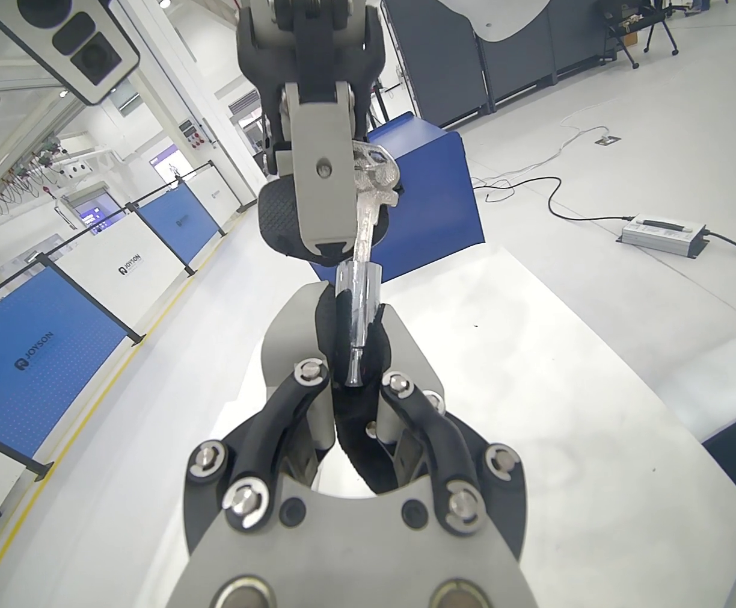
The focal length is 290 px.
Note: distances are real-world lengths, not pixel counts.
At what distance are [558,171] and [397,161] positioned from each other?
6.340ft

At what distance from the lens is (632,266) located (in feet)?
3.766

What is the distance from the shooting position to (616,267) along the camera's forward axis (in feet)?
3.868

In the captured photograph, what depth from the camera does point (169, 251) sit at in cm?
387.7

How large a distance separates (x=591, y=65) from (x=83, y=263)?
245.49 inches

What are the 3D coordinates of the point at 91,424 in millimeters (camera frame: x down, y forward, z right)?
(953, 2044, -2188)

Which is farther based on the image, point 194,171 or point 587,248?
point 194,171

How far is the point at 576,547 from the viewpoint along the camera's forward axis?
0.733 feet

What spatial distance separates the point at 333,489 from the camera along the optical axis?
0.350m

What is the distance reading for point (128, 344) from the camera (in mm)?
2955

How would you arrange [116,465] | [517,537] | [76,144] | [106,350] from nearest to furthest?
[517,537], [116,465], [106,350], [76,144]

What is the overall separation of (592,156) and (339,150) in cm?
252.5

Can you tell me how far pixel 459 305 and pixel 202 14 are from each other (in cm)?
741.5

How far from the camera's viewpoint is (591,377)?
0.326 m

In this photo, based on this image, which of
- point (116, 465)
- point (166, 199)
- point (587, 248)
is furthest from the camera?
point (166, 199)

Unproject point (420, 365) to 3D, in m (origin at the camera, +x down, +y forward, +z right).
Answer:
(0.020, 0.095, 0.017)

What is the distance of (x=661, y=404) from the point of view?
0.274 m

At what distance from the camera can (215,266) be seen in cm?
390.8

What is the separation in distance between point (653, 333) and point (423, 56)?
12.586ft

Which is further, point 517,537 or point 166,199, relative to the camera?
point 166,199

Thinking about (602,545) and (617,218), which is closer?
(602,545)

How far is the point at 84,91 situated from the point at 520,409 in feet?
1.408

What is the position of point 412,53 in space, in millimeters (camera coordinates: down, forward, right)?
(-2913, 3302, 525)
